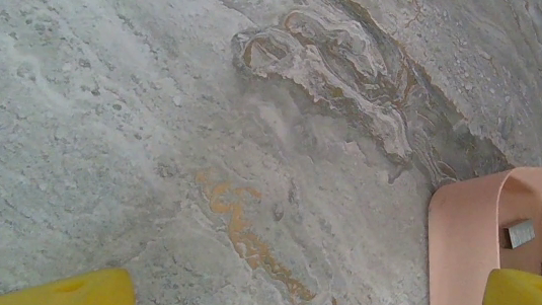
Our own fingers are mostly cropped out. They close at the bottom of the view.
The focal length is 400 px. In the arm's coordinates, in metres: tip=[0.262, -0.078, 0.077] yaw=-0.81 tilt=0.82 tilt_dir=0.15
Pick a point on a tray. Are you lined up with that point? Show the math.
Tray: at (460, 263)
Going straight down, the gripper lands at: (217, 266)
Offset right in the picture ≈ 0.110 m
Offset up in the picture ≈ -0.004 m
Picture right, in the arm's axes = (cos(yaw), sin(yaw)) = (cos(-0.81), sin(-0.81)) = (0.689, -0.724)
Picture up, in the arm's axes = (-sin(yaw), cos(yaw)) = (0.724, 0.689)
Move = offset right × picture right + offset up × picture up = 0.110 × (0.689, -0.724) + (-0.004) × (0.724, 0.689) = (0.073, -0.082) m
Goal = tip + move = (0.262, -0.078) + (0.073, -0.082) = (0.335, -0.160) m
Distance to move = √(0.073² + (-0.082)²) = 0.110 m
Lined up (within 0.02 m)? 0.110 ≥ 0.02, so no
